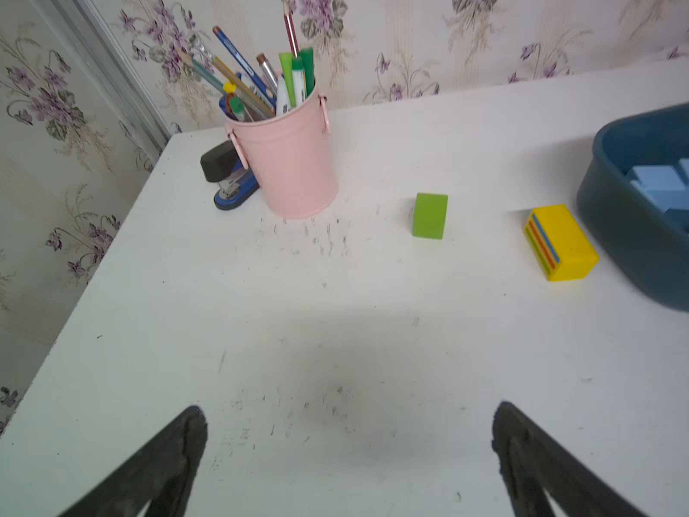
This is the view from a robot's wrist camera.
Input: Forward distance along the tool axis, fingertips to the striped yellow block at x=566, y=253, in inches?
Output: 5.6 in
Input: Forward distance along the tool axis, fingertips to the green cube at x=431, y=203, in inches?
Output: 8.2 in
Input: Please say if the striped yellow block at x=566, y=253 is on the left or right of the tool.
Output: Right
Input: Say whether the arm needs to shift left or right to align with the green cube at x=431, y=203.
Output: Right
